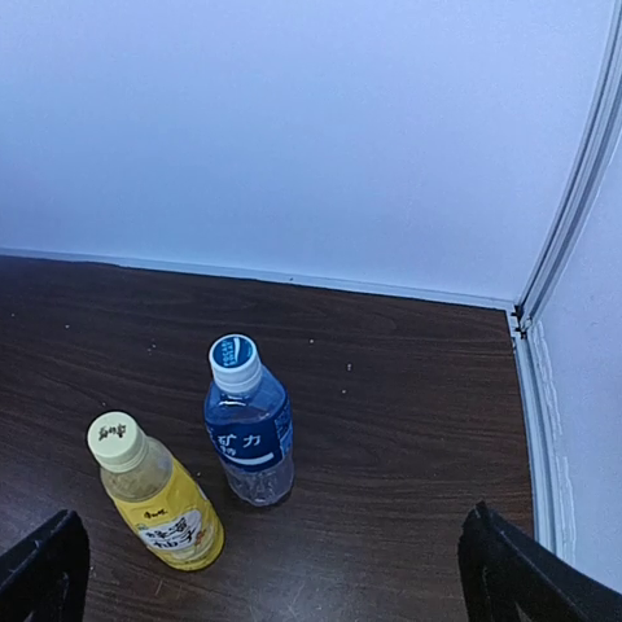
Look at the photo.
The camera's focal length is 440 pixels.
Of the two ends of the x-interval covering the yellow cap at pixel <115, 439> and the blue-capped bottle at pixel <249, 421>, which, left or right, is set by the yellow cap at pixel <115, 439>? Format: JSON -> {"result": "left"}
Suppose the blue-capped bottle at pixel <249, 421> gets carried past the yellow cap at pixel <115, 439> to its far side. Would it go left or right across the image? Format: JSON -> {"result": "left"}
